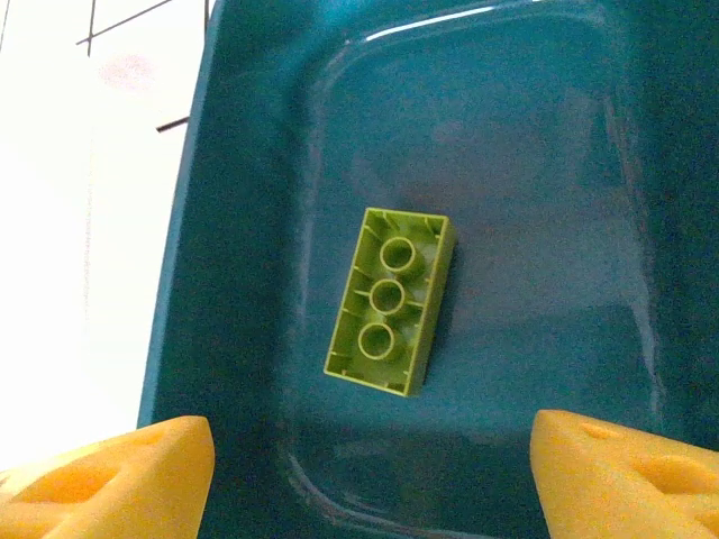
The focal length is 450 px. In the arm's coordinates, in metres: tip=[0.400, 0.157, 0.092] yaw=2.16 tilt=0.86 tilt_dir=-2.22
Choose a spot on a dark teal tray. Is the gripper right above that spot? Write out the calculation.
Dark teal tray: at (551, 124)
Where the gripper would land: (440, 432)
Gap right in the image ~ 0.053 m
Gap up in the image ~ 0.114 m
Image right, in the arm's axes = (cos(yaw), sin(yaw)) = (cos(2.16), sin(2.16)) = (-0.556, 0.831)
Image up, in the arm's axes = (-sin(yaw), cos(yaw)) = (-0.831, -0.556)
Move = gap right * image right + gap up * image up = 0.053 * (-0.556, 0.831) + 0.114 * (-0.831, -0.556) = (-0.124, -0.019) m
New position = tip + move = (0.400, 0.157) + (-0.124, -0.019) = (0.276, 0.138) m
Distance to move = sqrt((-0.124)**2 + (-0.019)**2) = 0.125 m
Lined up (within 0.02 m)? 0.125 >= 0.02, so no
